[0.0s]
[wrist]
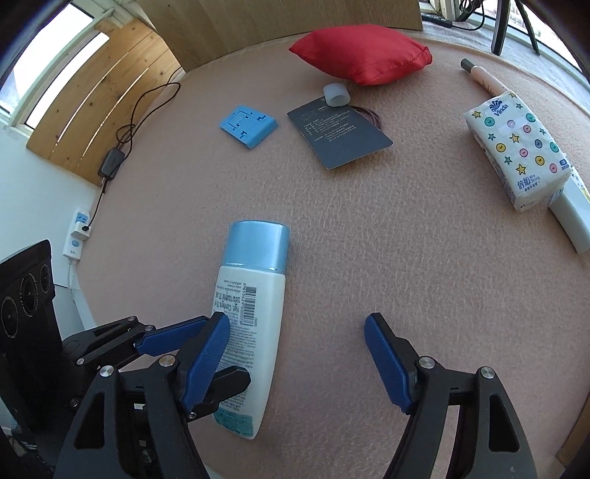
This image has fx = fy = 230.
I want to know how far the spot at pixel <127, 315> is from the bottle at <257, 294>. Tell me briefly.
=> Around 0.210 meters, point to point.
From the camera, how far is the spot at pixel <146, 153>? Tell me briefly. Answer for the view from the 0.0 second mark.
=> Its depth is about 0.302 meters.
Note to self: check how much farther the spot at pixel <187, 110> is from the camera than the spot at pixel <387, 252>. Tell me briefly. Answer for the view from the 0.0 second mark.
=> Roughly 0.162 meters farther from the camera.
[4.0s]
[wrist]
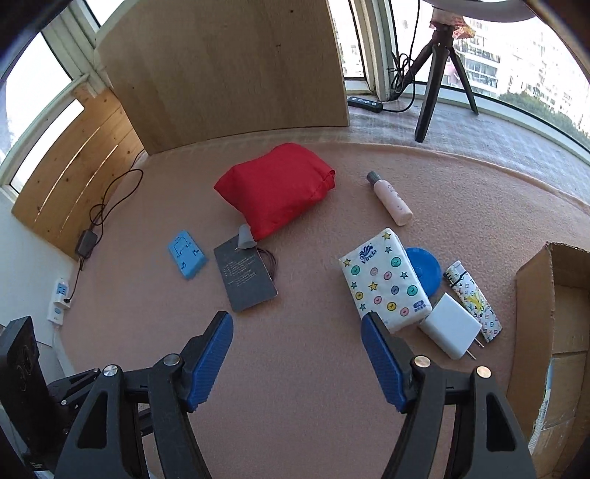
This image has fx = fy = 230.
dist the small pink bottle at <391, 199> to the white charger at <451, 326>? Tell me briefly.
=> It's about 0.133 meters.
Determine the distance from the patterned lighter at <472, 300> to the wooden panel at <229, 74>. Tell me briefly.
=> Around 0.452 meters, point to point.
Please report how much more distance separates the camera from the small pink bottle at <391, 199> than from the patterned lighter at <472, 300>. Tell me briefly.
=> I'd say 0.058 meters.
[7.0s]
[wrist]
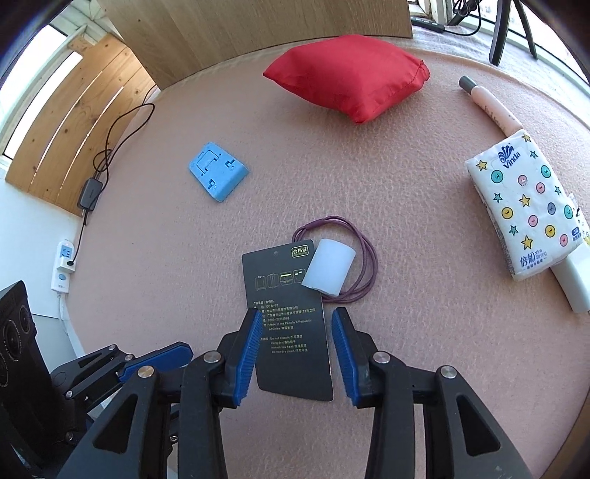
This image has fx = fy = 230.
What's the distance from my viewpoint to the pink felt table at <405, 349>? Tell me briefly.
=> 0.105 meters from the camera.
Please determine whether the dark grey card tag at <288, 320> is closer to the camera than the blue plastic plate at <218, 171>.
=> Yes
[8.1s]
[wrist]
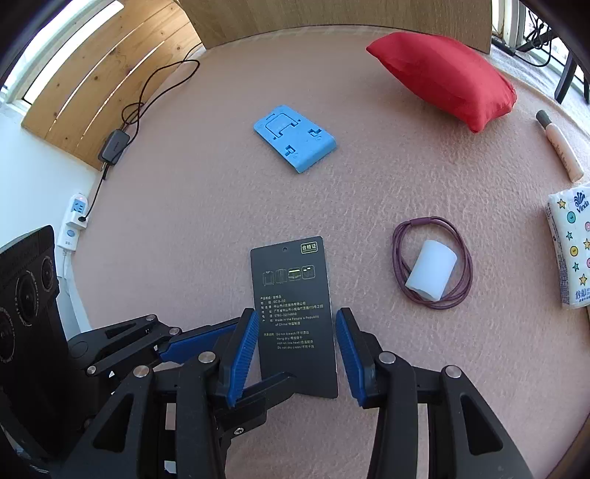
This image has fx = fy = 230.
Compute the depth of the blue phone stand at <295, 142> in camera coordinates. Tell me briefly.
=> Somewhere near 0.153 meters.
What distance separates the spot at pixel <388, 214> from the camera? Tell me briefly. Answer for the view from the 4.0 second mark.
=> It's 0.222 meters away.
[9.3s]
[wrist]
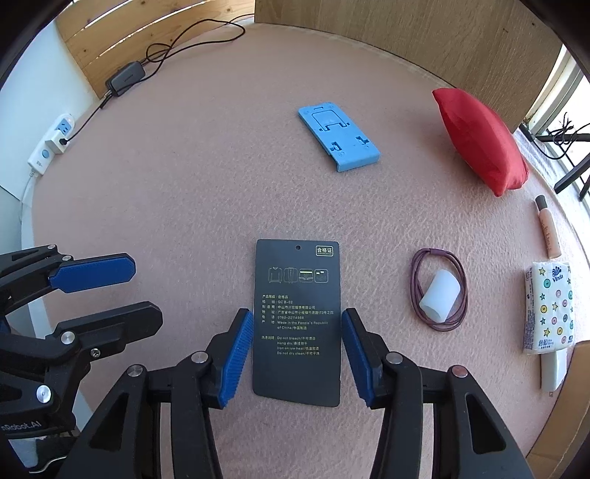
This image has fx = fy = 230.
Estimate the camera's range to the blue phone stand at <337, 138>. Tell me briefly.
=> About 0.152 meters from the camera.
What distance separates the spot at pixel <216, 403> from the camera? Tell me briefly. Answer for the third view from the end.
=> Maybe 0.062 meters.
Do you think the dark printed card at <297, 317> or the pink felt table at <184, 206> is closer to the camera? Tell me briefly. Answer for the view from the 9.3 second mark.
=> The dark printed card is nearer the lens.
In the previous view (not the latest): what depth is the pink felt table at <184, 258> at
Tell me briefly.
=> I'd estimate 0.175 meters.
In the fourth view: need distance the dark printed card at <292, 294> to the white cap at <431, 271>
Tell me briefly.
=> They're about 0.081 meters apart.
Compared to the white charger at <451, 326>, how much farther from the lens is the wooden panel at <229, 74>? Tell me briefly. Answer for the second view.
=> Estimated 0.138 meters.
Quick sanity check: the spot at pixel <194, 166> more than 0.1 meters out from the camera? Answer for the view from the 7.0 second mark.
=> Yes
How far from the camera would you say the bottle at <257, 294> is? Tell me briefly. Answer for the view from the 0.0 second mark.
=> Estimated at 0.119 meters.
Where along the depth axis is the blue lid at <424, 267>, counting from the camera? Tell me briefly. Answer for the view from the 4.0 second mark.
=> About 0.175 meters.
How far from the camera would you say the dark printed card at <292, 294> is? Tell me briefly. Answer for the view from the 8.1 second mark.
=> 0.135 meters.
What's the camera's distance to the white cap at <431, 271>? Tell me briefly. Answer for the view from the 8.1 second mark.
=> I'd estimate 0.101 meters.
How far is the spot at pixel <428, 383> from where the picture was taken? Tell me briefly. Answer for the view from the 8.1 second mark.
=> It's roughly 0.064 meters from the lens.
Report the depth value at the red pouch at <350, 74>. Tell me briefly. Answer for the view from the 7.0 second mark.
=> I'd estimate 0.108 meters.
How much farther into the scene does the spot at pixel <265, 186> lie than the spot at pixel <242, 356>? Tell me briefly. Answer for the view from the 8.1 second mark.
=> Something like 0.078 meters.
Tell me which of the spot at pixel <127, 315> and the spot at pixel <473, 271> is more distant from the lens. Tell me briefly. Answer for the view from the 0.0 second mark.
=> The spot at pixel <127, 315>, by depth.
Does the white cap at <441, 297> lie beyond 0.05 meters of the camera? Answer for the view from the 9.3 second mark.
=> Yes
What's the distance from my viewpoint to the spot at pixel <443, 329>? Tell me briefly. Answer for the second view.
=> 0.142 meters, roughly.
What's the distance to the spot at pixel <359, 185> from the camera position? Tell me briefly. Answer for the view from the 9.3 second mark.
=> Roughly 0.148 meters.
